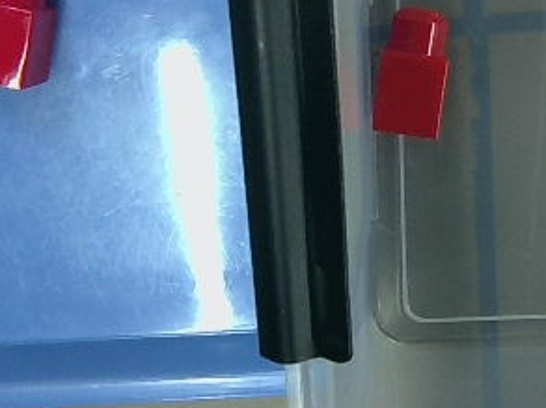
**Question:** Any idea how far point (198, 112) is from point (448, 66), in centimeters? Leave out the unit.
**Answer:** 12.7

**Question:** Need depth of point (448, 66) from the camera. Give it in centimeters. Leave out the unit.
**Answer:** 38.1

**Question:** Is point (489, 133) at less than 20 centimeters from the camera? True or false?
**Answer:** false

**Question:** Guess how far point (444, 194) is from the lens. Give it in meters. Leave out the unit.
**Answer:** 0.431

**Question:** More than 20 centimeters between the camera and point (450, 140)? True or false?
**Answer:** true

